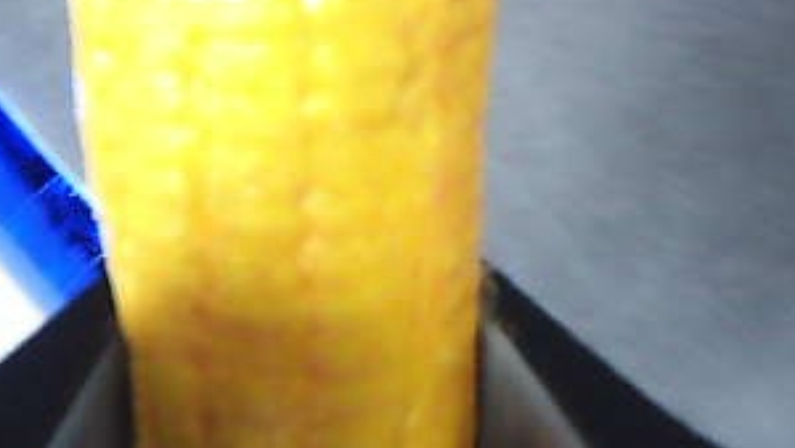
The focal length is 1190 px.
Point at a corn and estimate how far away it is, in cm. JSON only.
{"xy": [274, 147], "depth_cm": 9.7}
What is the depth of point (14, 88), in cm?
31.4
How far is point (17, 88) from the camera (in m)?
0.314
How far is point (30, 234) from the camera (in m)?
0.313
